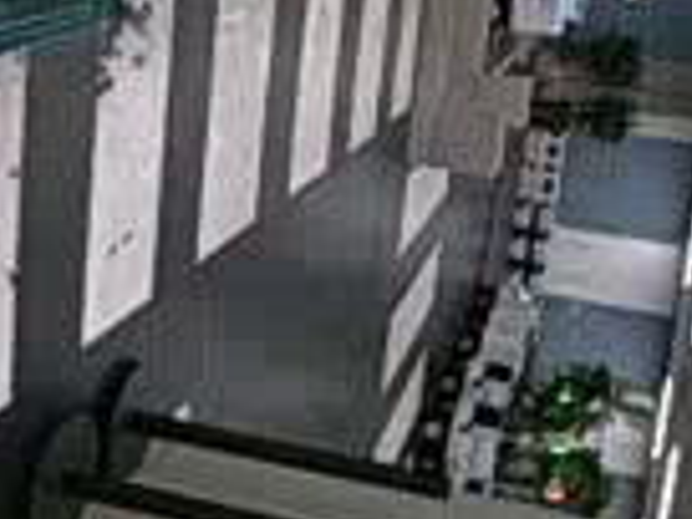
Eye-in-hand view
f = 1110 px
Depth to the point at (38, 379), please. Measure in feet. 8.2 feet
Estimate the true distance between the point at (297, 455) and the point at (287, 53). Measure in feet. 5.2 feet
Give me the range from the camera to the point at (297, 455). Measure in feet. 9.6 feet
